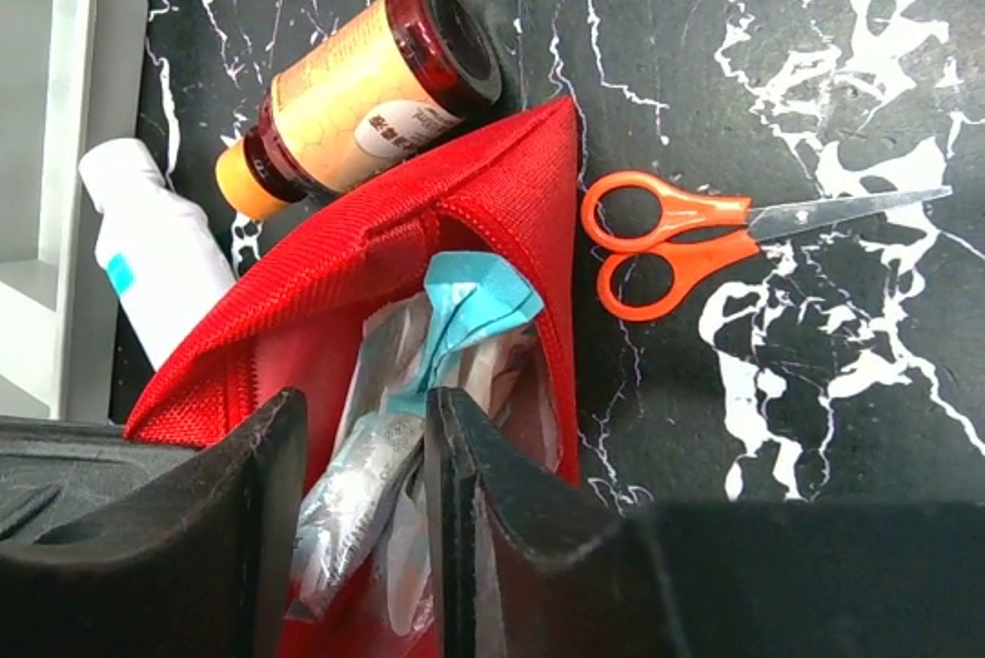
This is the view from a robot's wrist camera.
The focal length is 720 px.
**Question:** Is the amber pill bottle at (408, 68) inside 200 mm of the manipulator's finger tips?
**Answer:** yes

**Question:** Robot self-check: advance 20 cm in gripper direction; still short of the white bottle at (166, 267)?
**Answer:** no

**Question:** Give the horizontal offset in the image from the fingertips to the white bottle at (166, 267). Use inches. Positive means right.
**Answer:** -3.1

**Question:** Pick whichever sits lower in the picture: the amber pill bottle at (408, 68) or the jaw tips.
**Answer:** the jaw tips

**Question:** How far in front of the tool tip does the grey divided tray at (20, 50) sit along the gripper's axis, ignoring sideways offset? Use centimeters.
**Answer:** 22.5

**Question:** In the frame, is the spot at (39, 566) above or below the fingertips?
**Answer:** below

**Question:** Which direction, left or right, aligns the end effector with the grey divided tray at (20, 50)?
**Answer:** left

